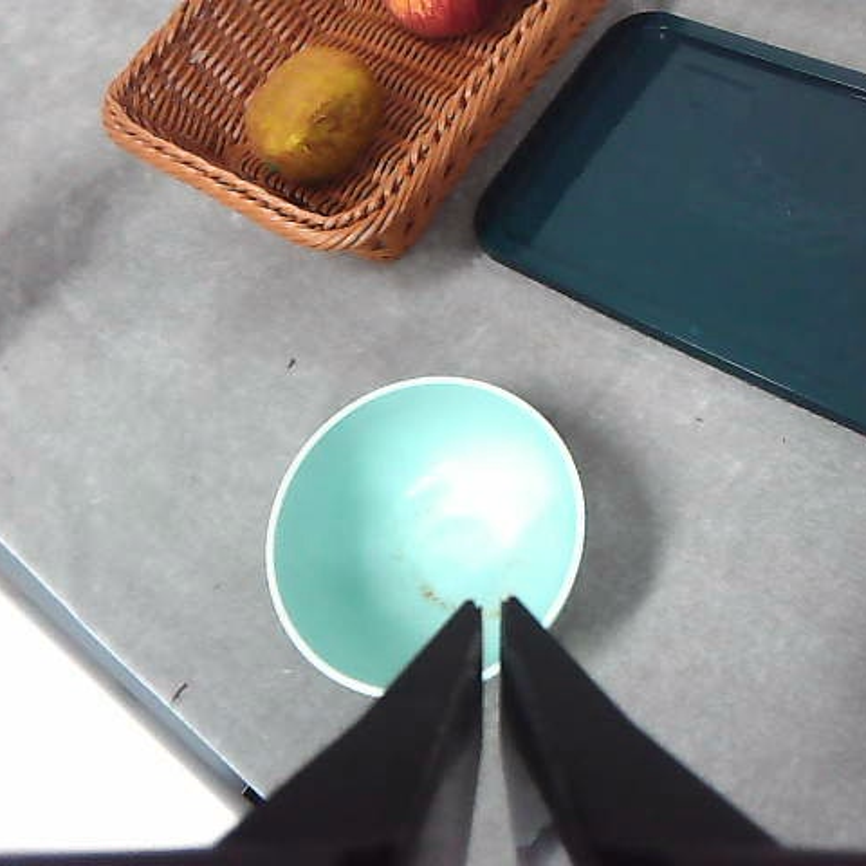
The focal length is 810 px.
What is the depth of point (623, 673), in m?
0.311
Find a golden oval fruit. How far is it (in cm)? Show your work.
Location: (313, 112)
Edge pixels: (266, 165), (365, 65)
Span in pixels = sqrt((365 - 266)^2 + (165 - 65)^2) = 141 px
Physical span: about 6.9 cm
Depth = focal length * physical span / span in pixels = 810 * 6.9 / 141 = 39.6 cm
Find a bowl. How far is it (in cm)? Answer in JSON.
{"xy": [424, 534], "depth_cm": 35.2}
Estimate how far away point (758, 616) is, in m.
0.308
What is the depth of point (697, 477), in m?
0.334
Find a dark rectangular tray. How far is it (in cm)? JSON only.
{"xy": [780, 235], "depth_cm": 36.4}
